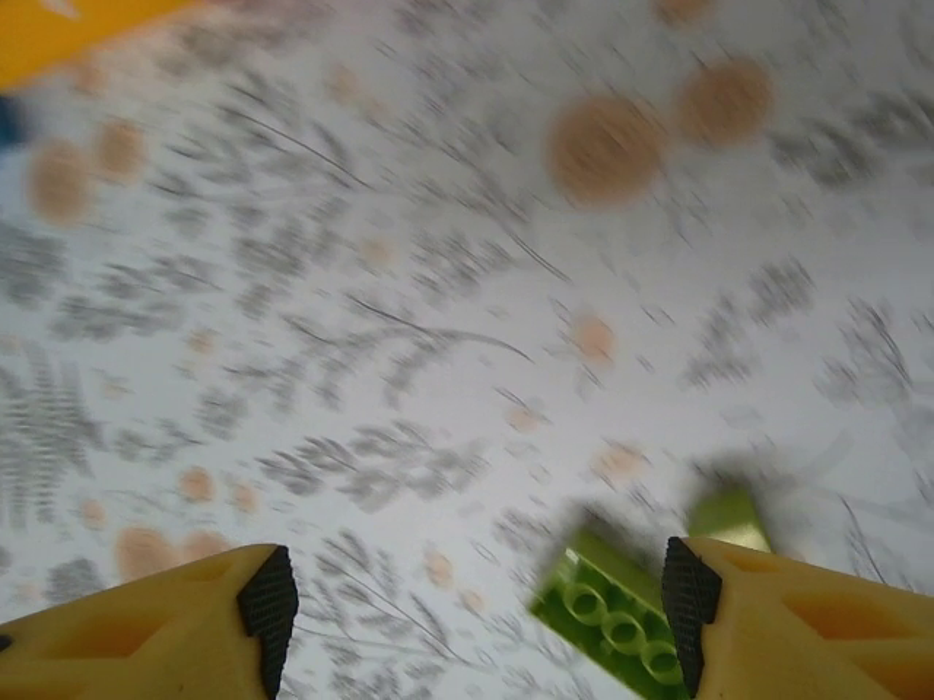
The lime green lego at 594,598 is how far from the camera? 20.3 cm
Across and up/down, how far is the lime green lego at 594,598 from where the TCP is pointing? right: 4.4 cm, then down: 9.5 cm
